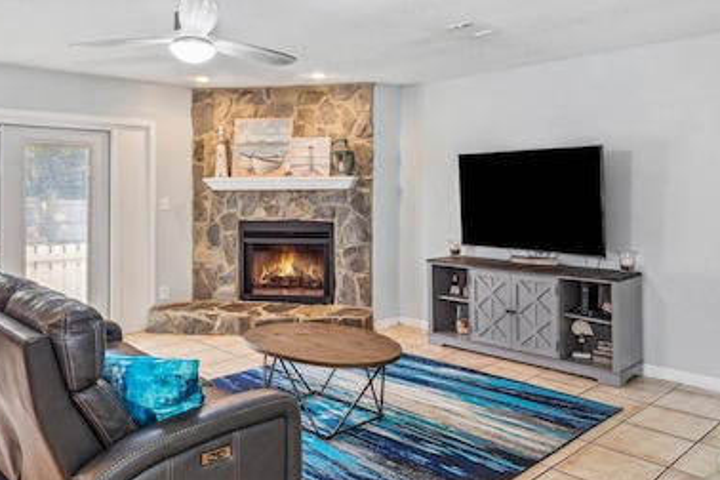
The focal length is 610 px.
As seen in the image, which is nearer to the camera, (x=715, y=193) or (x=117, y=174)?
(x=715, y=193)

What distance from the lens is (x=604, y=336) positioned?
4.48 m

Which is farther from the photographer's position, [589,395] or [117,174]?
[117,174]

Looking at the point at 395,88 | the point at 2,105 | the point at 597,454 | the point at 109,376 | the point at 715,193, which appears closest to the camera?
the point at 109,376

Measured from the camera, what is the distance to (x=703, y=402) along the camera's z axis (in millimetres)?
3871

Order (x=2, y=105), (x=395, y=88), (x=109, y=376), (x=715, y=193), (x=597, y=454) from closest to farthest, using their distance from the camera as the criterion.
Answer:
(x=109, y=376)
(x=597, y=454)
(x=715, y=193)
(x=2, y=105)
(x=395, y=88)

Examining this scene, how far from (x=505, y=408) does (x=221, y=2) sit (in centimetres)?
295

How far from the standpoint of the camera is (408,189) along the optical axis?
6.05 m

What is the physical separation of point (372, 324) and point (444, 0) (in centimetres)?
340

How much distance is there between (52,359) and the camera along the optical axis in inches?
78.1

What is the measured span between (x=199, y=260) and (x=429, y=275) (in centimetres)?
243

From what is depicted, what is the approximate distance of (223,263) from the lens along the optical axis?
626cm

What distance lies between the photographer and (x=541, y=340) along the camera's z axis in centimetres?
455

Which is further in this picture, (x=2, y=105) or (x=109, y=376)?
(x=2, y=105)

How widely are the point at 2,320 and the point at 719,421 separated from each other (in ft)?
12.2

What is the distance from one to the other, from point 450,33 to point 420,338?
2.86 m

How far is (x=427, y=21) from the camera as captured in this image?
3.66 m

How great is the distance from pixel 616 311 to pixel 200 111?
4320 millimetres

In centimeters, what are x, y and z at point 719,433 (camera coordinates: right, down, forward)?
(203, 109, 339)

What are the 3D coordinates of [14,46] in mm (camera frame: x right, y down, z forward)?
(-2456, -1393, 4415)

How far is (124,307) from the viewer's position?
5.95 metres

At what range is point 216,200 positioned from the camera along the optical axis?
623 centimetres

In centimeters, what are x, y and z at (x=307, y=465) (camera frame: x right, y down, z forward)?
(-25, 112, 317)
